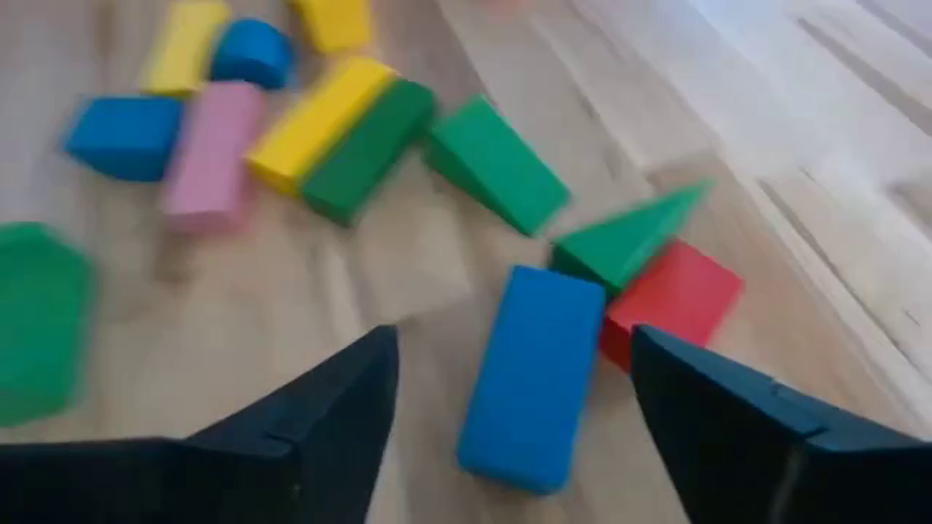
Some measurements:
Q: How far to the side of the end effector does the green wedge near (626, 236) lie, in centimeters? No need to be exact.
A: right: 4 cm
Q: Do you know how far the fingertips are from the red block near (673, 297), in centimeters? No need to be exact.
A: 7 cm
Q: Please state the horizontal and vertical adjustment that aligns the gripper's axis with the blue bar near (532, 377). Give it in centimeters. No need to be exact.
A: right: 1 cm, down: 2 cm
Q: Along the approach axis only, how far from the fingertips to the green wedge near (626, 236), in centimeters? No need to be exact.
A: 5 cm
